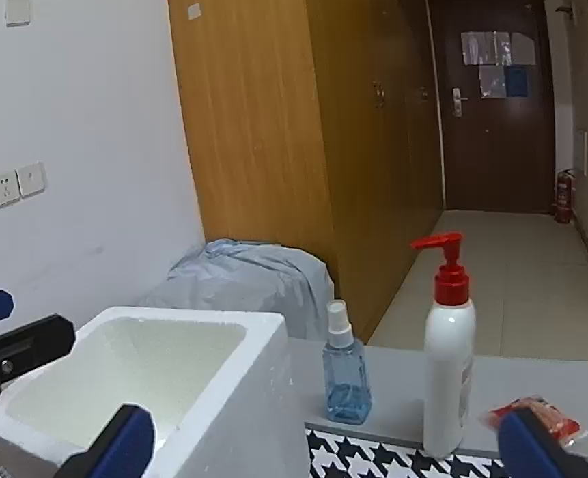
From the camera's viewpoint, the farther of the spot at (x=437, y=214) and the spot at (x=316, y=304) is the spot at (x=437, y=214).
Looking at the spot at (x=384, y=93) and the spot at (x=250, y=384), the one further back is the spot at (x=384, y=93).
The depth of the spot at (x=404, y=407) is 0.40m.
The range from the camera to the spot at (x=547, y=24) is 2.75m.
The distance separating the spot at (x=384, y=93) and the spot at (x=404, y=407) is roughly 1.88m.
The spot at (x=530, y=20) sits 2.81m from the camera.
